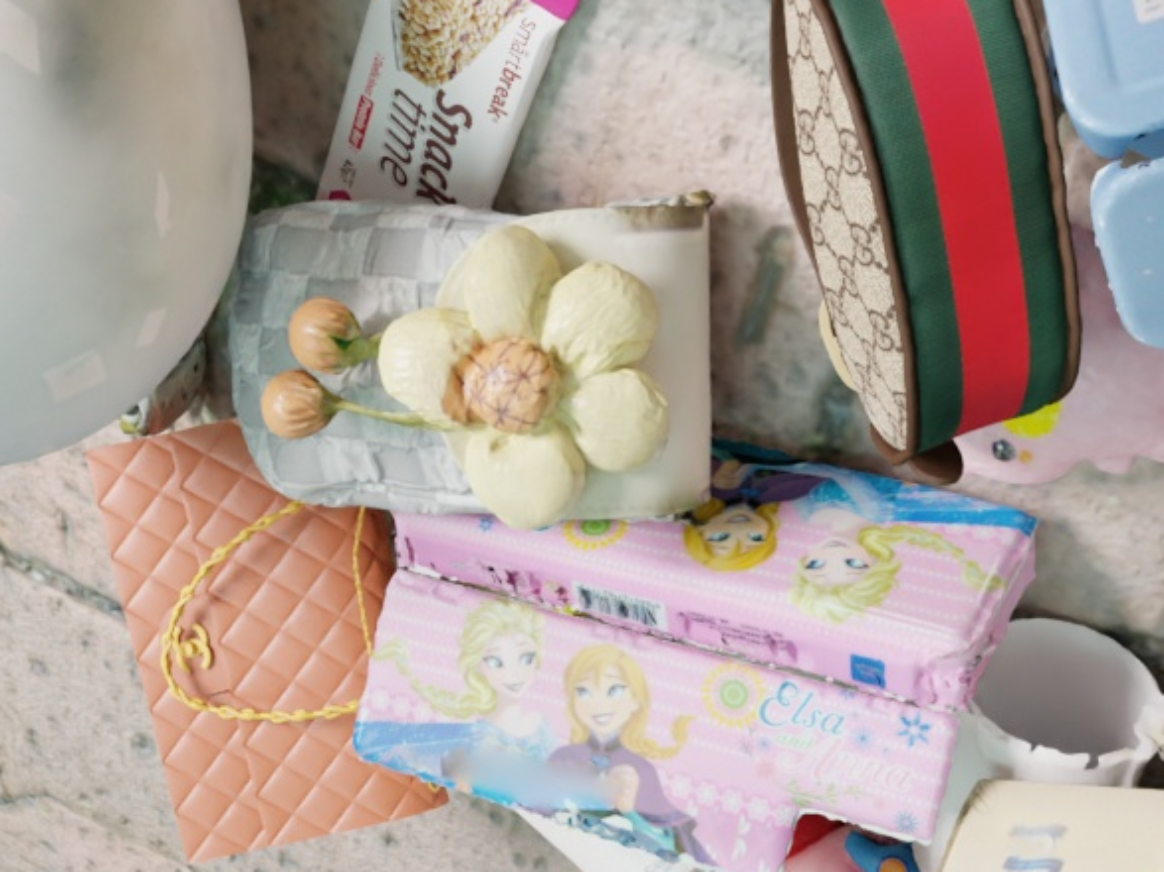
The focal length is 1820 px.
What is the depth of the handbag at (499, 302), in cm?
60.8
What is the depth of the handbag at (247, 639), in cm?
74.3
